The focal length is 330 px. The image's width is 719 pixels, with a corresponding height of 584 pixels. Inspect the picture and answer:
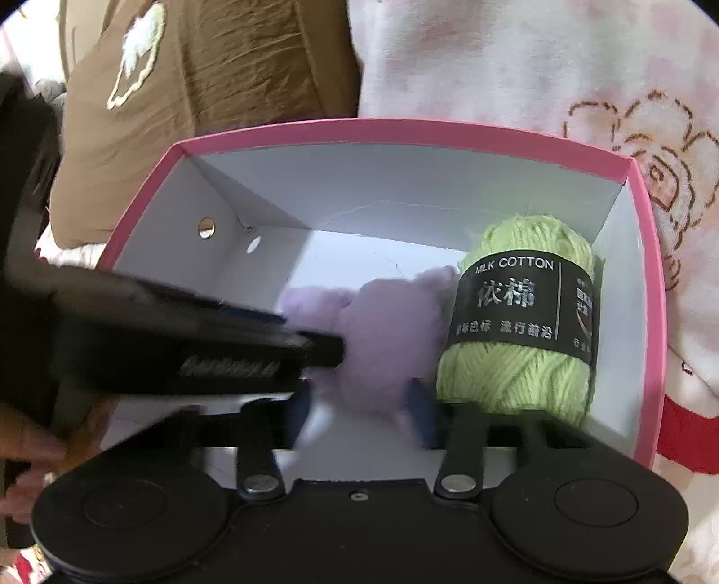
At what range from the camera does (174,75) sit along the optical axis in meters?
0.177

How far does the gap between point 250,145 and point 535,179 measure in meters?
0.161

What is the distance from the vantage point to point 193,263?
24.5cm

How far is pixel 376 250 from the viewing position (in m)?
0.240

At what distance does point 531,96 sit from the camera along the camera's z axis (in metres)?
0.124

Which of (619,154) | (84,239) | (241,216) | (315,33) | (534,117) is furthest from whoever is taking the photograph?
(84,239)

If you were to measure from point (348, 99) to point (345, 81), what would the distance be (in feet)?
0.046

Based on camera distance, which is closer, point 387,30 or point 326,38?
point 387,30

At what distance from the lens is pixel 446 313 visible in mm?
167

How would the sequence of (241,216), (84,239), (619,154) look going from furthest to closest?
1. (84,239)
2. (241,216)
3. (619,154)

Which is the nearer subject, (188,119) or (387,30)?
(387,30)

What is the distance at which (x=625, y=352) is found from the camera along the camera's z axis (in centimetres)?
9.8

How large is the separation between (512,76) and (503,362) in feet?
0.452

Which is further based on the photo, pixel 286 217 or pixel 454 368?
pixel 286 217

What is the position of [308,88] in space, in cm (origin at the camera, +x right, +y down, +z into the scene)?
(-3.3, -14.9, 18.5)

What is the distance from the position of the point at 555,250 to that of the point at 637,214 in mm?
43

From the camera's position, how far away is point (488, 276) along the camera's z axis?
14.1cm

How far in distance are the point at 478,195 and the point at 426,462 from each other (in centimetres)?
14.9

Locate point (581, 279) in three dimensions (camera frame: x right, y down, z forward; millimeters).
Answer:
(97, -15, 123)

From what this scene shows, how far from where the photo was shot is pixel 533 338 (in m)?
0.118

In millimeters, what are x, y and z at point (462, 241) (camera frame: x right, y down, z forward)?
(67, -46, 207)

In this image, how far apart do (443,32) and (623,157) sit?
0.345 ft

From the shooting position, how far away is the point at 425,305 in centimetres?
16.4
